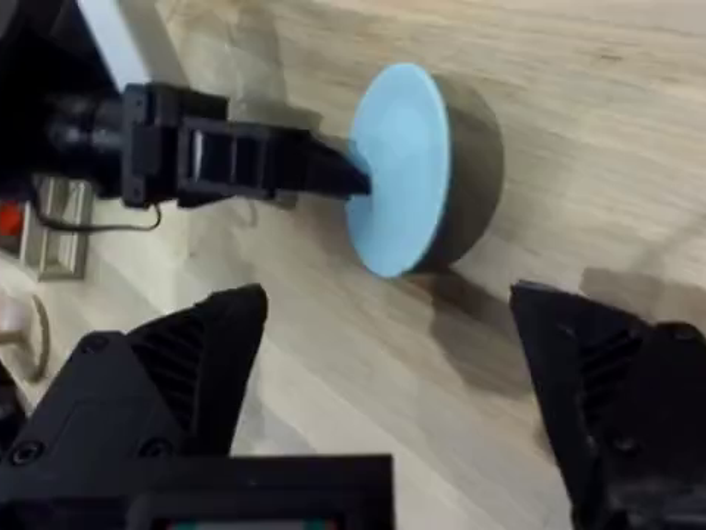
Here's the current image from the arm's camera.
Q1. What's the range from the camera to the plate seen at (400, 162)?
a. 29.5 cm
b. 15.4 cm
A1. a

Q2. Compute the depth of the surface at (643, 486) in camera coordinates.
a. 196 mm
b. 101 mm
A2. b

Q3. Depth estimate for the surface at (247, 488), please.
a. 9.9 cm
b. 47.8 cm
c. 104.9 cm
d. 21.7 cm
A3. a

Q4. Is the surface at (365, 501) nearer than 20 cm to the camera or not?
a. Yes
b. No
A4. a

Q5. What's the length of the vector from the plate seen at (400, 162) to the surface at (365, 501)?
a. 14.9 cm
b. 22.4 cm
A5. b

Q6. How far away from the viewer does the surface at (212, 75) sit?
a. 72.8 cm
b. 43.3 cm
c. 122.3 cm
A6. b

